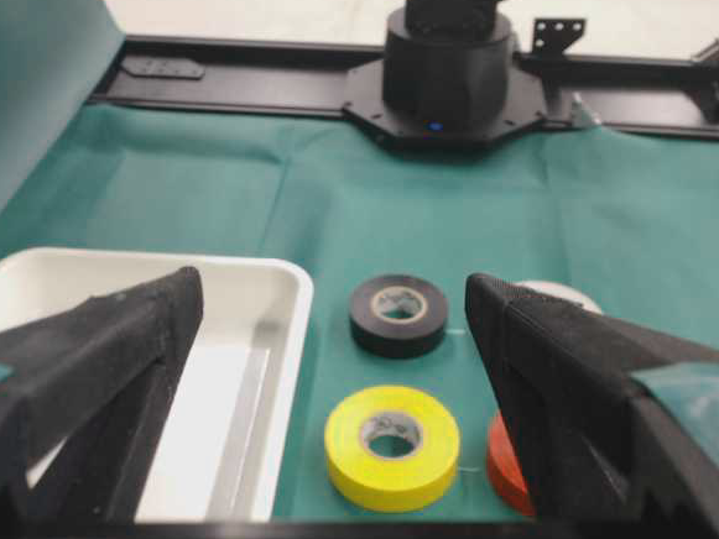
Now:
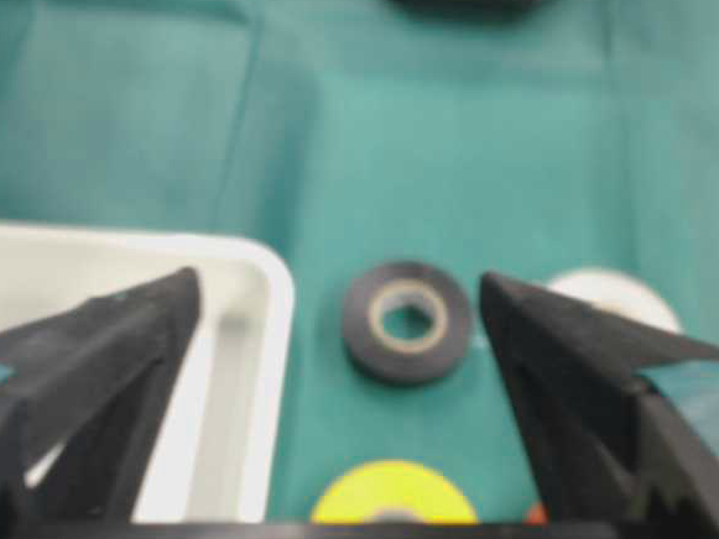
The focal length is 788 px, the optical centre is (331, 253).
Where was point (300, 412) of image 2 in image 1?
[318, 369]
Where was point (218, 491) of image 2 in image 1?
[254, 419]
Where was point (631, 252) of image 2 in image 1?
[567, 282]
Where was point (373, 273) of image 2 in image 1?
[372, 280]
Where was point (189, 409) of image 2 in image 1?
[233, 372]
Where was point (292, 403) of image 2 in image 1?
[312, 365]
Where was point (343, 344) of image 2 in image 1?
[351, 331]
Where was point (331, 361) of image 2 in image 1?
[341, 341]
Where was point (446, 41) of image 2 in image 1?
[425, 170]
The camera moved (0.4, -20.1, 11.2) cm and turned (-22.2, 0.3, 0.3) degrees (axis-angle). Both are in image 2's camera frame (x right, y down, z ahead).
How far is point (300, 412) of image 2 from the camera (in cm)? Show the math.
Same point in image 1: (318, 369)
Lens distortion: small
Without the rotation = (318, 369) rotated by (22.2, -0.3, -0.3) degrees = (313, 59)
Shift in y = 59 - 412 = -353 px
Pixels from centre = 59 - 253 = -194 px
Depth = (focal length × move down - pixels from centre × move ahead) / shift = (788 × (-20.1) - (-194) × 11.2) / (-353) = (-15838.8 - (-2172.8)) / (-353) = -13666 / (-353) = 38.7 cm
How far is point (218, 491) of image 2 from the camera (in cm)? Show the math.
Same point in image 1: (254, 419)
Lens distortion: small
Without the rotation = (254, 419) rotated by (22.2, -0.3, -0.3) degrees = (250, 110)
Shift in y = 110 - 491 = -381 px
Pixels from centre = 110 - 253 = -143 px
Depth = (focal length × move down - pixels from centre × move ahead) / shift = (788 × (-20.1) - (-143) × 11.2) / (-381) = (-15838.8 - (-1601.6)) / (-381) = -14237.2 / (-381) = 37.4 cm
